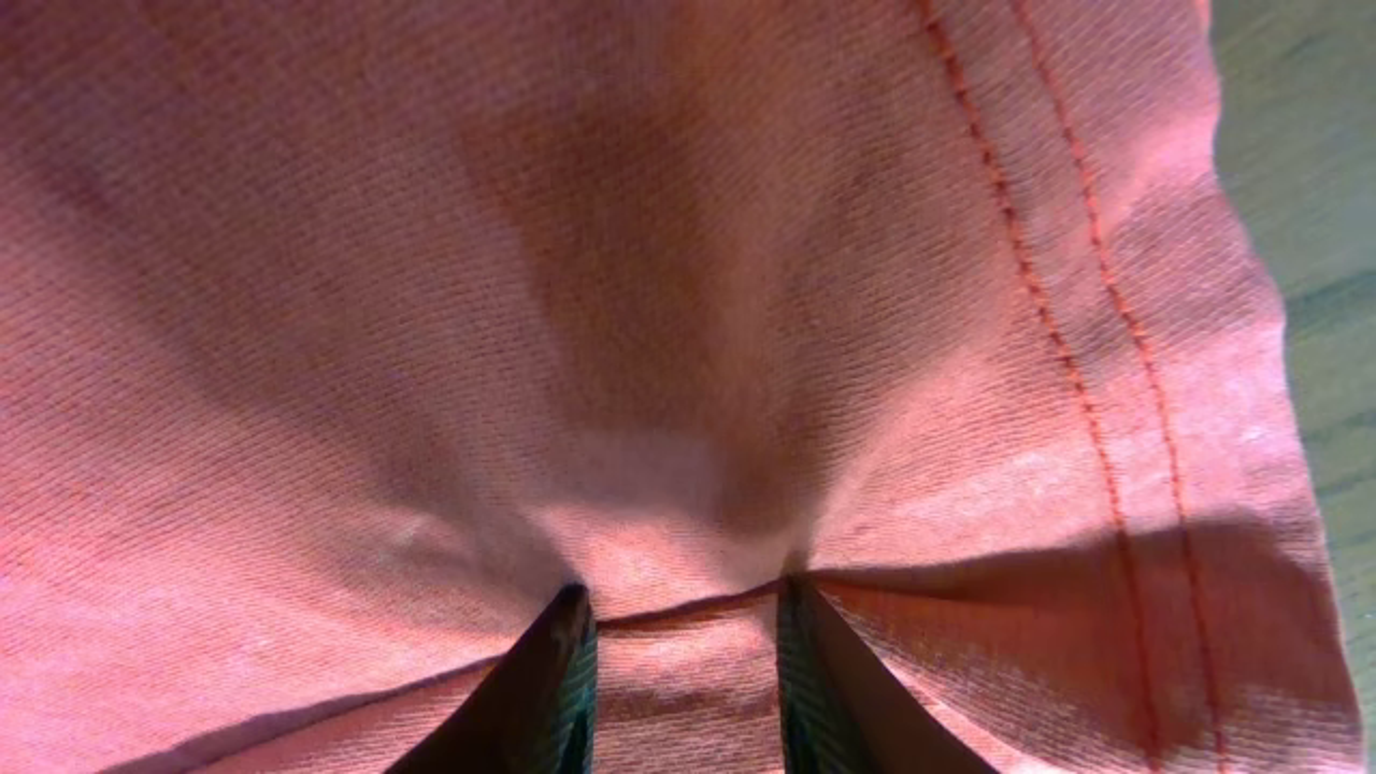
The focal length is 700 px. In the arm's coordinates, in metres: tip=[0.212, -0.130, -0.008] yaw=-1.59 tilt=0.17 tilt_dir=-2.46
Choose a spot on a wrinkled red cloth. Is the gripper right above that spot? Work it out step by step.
Wrinkled red cloth: at (667, 302)
Spot straight below the gripper: (677, 620)
Error right in the image ~ -0.001 m
Error up in the image ~ 0.049 m
Image right, in the arm's axes = (cos(yaw), sin(yaw)) = (cos(-1.59), sin(-1.59)) = (-0.019, -1.000)
Image up, in the arm's axes = (-sin(yaw), cos(yaw)) = (1.000, -0.019)
Move = error right * image right + error up * image up = -0.001 * (-0.019, -1.000) + 0.049 * (1.000, -0.019) = (0.049, 0.000) m
Goal = tip + move = (0.212, -0.130) + (0.049, 0.000) = (0.261, -0.130) m
Length of the move = sqrt(0.049**2 + 0.000**2) = 0.049 m
Lined up (within 0.02 m)? 0.049 >= 0.02, so no
